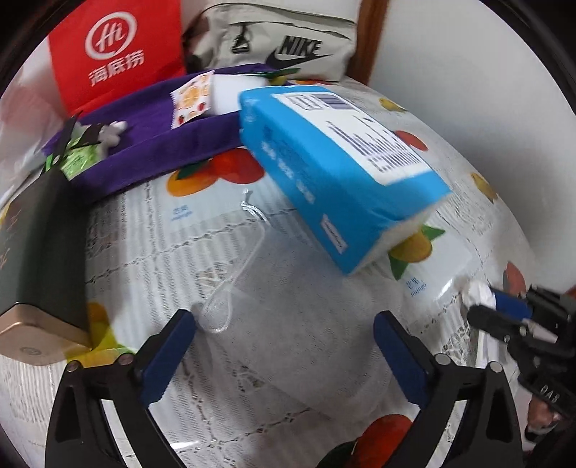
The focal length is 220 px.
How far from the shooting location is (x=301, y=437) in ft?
0.273

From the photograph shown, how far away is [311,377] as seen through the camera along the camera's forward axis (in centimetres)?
10.1

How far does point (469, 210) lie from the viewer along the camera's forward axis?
0.193 meters

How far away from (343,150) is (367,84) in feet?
2.151

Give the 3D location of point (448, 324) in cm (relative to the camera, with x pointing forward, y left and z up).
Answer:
(12.0, -11.8, -5.4)

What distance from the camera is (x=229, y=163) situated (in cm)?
17.8

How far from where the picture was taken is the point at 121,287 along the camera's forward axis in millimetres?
113

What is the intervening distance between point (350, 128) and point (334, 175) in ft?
0.168

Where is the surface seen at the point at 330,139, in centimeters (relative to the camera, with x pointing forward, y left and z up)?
(11.2, -2.6, 6.2)

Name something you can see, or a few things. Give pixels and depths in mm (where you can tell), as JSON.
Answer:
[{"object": "translucent white drawstring pouch", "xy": [288, 309], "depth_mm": 120}, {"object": "purple towel", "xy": [155, 133]}, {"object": "blue tissue pack", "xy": [334, 166], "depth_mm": 102}]

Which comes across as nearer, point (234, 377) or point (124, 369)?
point (124, 369)

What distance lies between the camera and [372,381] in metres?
0.101

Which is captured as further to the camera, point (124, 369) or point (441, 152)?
point (441, 152)

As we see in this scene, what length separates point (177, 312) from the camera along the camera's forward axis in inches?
3.80

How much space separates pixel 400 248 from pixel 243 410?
149 mm

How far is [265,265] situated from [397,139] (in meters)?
0.129

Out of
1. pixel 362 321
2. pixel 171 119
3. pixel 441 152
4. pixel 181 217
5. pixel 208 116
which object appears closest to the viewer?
pixel 362 321

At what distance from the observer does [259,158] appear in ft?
0.565
